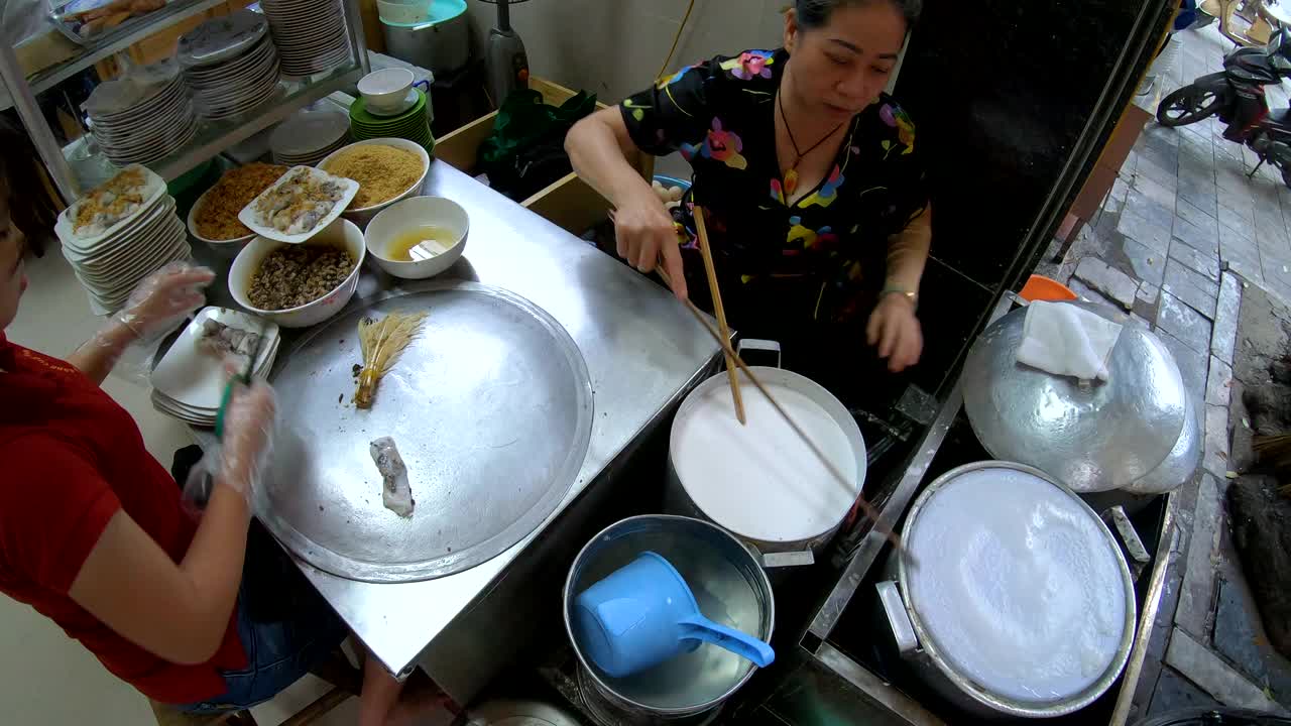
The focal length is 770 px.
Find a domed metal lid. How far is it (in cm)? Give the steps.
Pixel: (1074, 407)
Edges: (963, 389), (1183, 422)
Size in the image = sqrt((1183 - 963)^2 + (422 - 389)^2) = 222 px
True size ≈ 37.6 cm
Depth = focal length * true size / size in the image = 770 * 37.6 / 222 = 130.4 cm
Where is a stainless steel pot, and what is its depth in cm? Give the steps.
Pixel: (934, 652)
Edges: (888, 562), (1109, 686)
Size in the image = sqrt((1109 - 888)^2 + (686 - 562)^2) = 253 px
True size ≈ 35.8 cm
Depth = focal length * true size / size in the image = 770 * 35.8 / 253 = 109.0 cm
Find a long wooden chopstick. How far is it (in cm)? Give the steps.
Pixel: (789, 420)
Edges: (658, 267), (908, 555)
Size in the image = sqrt((908 - 658)^2 + (555 - 267)^2) = 381 px
True size ≈ 60.7 cm
Depth = focal length * true size / size in the image = 770 * 60.7 / 381 = 122.7 cm
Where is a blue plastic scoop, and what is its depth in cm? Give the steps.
Pixel: (651, 619)
Edges: (573, 609), (775, 652)
Size in the image = sqrt((775 - 573)^2 + (652 - 609)^2) = 207 px
True size ≈ 28.1 cm
Depth = focal length * true size / size in the image = 770 * 28.1 / 207 = 104.5 cm
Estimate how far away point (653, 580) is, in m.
1.07
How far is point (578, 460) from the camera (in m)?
1.23
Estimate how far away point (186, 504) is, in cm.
119.9
